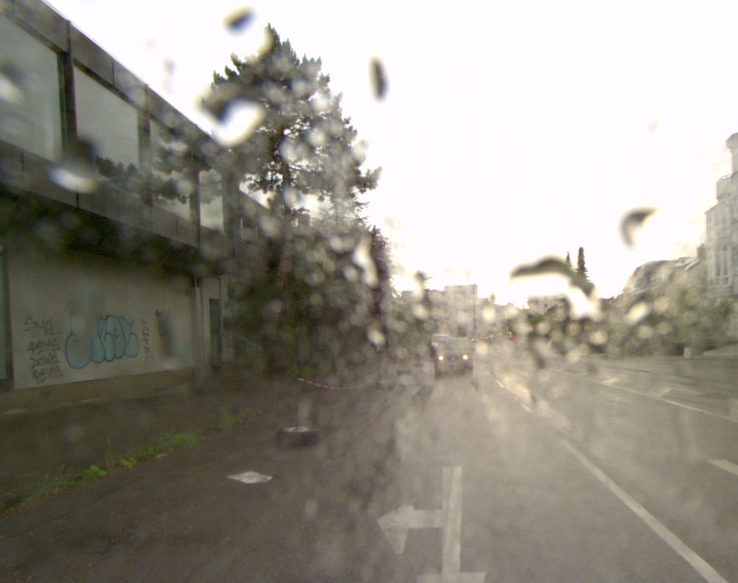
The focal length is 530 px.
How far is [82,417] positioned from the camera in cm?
1149

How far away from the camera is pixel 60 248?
12532 millimetres

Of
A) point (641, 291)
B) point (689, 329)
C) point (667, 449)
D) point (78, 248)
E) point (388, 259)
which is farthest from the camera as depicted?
point (641, 291)

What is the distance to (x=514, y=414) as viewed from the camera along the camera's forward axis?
10900 mm

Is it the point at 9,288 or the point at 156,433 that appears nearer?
the point at 156,433

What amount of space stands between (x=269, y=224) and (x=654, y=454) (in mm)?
20737

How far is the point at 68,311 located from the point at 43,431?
12.5 feet

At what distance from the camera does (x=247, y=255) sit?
22.2 meters

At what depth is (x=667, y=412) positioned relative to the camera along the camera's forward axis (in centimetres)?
992

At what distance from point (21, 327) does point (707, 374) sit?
2049 cm

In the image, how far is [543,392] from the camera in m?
15.2

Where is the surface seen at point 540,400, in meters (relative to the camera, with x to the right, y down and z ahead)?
(4.49, 2.82, 13.08)

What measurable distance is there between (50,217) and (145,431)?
4.14m

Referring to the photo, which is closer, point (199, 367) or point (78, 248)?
point (78, 248)

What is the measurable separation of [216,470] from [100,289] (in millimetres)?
8261

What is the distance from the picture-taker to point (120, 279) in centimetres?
1465

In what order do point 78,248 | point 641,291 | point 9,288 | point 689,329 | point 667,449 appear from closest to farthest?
point 667,449 → point 9,288 → point 78,248 → point 689,329 → point 641,291

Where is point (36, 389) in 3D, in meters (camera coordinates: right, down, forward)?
(-6.44, 2.03, 11.67)

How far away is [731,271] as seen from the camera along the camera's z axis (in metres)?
28.9

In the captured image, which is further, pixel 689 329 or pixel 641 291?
pixel 641 291

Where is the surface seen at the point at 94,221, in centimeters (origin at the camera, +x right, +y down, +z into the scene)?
(-517, -127, 1155)

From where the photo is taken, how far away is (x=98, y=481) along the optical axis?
652cm

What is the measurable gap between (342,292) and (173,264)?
30.0 ft
